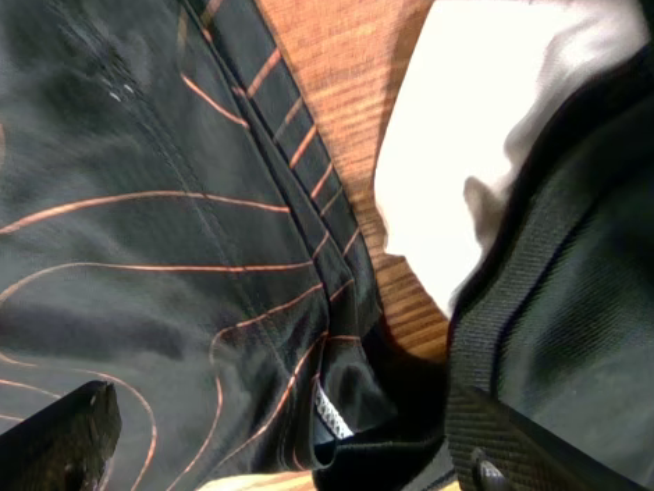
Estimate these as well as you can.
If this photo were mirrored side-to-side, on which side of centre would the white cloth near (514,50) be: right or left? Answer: left
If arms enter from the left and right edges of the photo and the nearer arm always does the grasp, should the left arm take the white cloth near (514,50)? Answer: no
